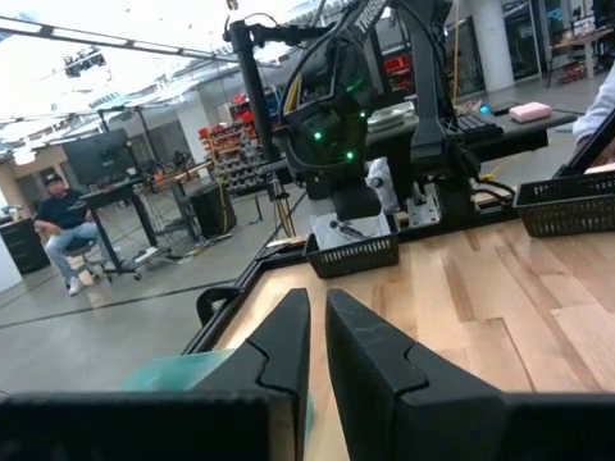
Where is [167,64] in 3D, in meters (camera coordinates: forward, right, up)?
(4.911, -1.700, 2.007)

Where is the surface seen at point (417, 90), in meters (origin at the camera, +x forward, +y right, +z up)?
(0.683, 0.175, 0.226)

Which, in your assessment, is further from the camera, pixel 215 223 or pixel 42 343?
pixel 215 223

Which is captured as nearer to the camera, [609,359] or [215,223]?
[609,359]

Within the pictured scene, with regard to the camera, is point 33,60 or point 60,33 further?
point 33,60

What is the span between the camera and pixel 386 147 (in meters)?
1.065

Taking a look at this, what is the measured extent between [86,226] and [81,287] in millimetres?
809

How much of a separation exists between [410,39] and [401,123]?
1.311 feet

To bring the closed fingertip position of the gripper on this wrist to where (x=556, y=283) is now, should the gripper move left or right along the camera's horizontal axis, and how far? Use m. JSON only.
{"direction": "right", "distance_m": 0.271}

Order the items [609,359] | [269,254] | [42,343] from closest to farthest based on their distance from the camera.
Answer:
[609,359], [269,254], [42,343]

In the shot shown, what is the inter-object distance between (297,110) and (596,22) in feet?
17.200

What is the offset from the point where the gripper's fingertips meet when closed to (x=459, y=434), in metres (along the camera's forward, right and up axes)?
(-0.067, 0.013, -0.001)

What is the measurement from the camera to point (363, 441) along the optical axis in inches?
2.91

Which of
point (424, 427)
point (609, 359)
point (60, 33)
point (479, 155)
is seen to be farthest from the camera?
point (60, 33)

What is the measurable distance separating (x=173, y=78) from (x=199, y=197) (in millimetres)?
1707

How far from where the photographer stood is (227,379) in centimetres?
6.0

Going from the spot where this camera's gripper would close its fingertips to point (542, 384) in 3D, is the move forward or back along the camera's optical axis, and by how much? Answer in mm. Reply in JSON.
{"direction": "forward", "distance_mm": 230}

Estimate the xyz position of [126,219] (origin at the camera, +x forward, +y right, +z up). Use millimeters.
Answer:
(4256, -1918, 115)

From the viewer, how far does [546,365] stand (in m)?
0.359

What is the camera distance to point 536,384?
13.45 inches

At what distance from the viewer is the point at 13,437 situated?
1.31 inches

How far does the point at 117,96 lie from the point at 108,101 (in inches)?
4.90

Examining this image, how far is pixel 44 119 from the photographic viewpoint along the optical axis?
15.599ft

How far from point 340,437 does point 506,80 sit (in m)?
4.935

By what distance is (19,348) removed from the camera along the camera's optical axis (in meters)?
3.082

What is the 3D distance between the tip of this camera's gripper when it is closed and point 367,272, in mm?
545

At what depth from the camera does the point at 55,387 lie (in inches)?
93.16
